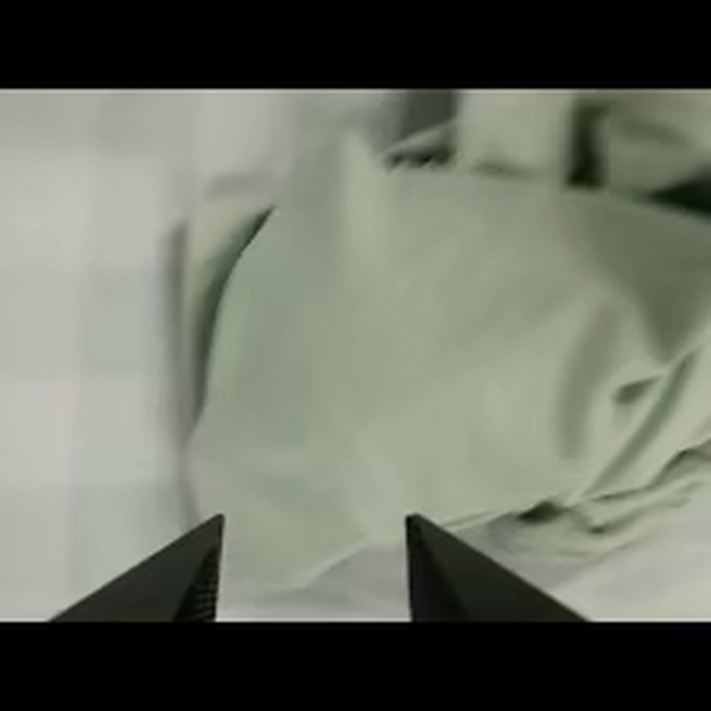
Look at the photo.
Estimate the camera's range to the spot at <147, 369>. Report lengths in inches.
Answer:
Around 12.1 in.
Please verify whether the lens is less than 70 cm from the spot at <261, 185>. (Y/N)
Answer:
Y.
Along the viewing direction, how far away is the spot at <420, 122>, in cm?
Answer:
Approximately 32.7 cm.
